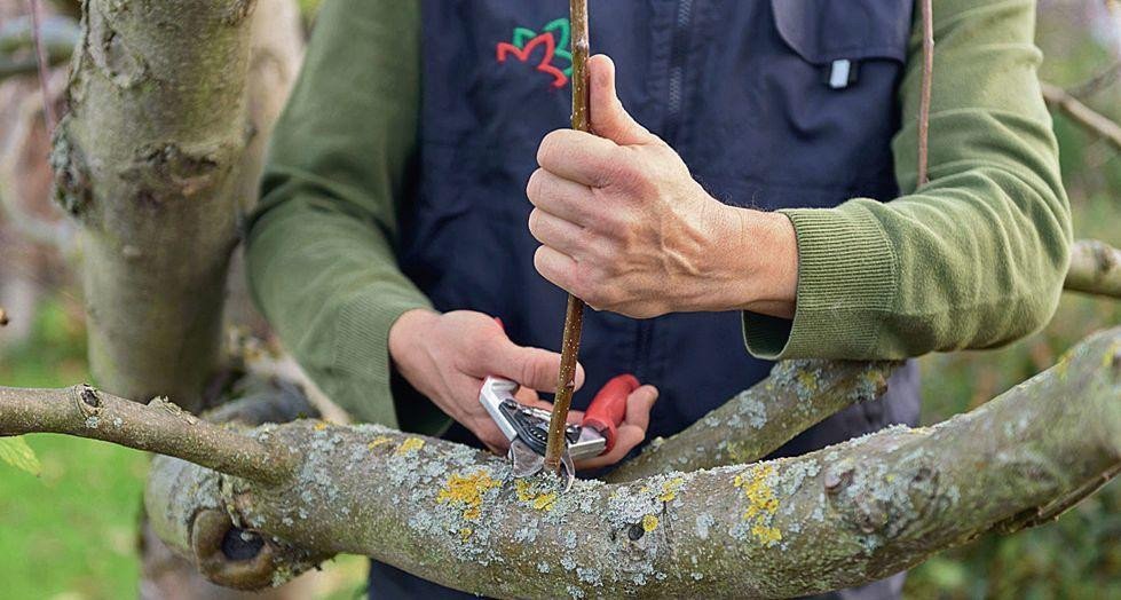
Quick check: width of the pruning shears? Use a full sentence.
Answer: The physical width of the pruning shears comes out to 0.055 m.
